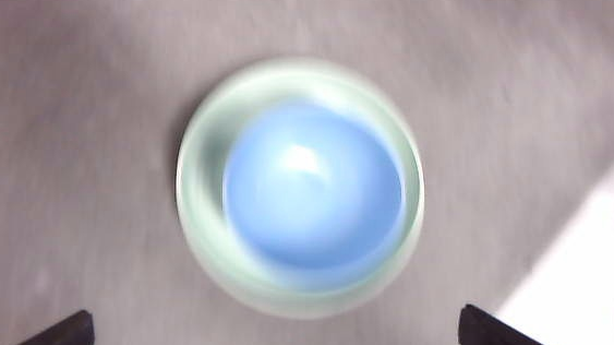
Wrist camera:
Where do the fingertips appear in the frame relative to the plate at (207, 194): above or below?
The fingertips appear below the plate at (207, 194) in the frame.
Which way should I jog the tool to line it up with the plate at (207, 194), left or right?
Left, judging by the image.
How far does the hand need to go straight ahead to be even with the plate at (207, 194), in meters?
Still 0.261 m.
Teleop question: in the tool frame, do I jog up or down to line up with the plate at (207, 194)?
Shift down.
